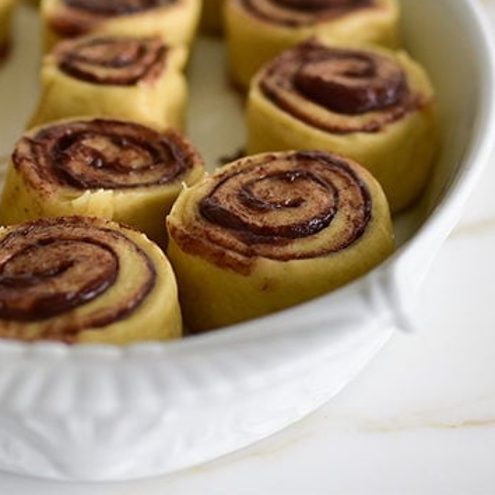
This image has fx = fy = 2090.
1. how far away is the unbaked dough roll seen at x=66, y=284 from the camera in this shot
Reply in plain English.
The depth of the unbaked dough roll seen at x=66, y=284 is 50.7 cm.
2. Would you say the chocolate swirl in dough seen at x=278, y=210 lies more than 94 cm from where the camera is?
No.
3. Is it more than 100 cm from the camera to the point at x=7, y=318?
No.
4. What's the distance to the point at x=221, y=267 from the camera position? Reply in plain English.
Relative to the camera, the point at x=221, y=267 sits at a depth of 52.8 cm.
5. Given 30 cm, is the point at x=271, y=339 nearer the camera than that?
No.
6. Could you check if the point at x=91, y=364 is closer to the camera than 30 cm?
No.
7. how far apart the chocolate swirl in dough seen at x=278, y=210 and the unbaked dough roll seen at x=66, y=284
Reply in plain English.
The chocolate swirl in dough seen at x=278, y=210 and the unbaked dough roll seen at x=66, y=284 sit about 6.4 cm from each other.
